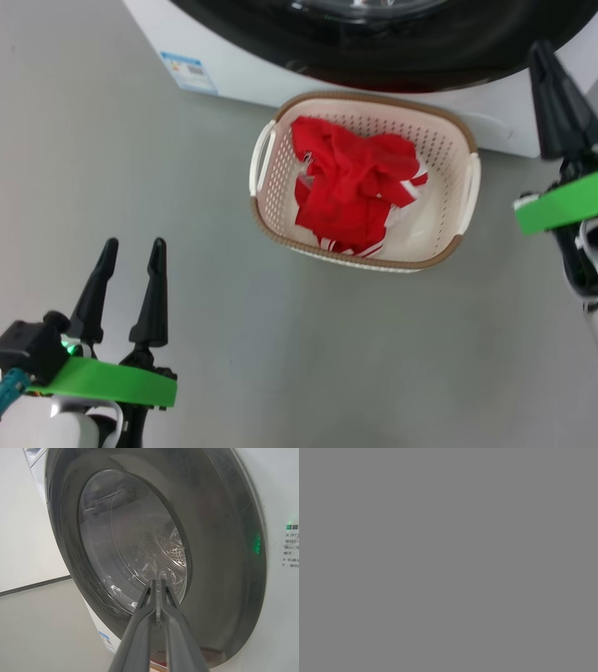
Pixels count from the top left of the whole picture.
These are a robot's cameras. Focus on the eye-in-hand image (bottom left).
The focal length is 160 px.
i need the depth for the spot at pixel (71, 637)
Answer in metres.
Measured from the camera, the spot at pixel (71, 637) is 0.831 m away.
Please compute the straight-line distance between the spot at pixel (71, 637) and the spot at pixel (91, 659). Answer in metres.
The spot at pixel (71, 637) and the spot at pixel (91, 659) sit about 0.223 m from each other.
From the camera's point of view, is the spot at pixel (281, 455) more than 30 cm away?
no
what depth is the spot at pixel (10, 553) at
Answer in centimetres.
In this image, the depth of the spot at pixel (10, 553) is roughly 126.6 cm.
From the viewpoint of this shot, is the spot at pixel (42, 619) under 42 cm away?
no
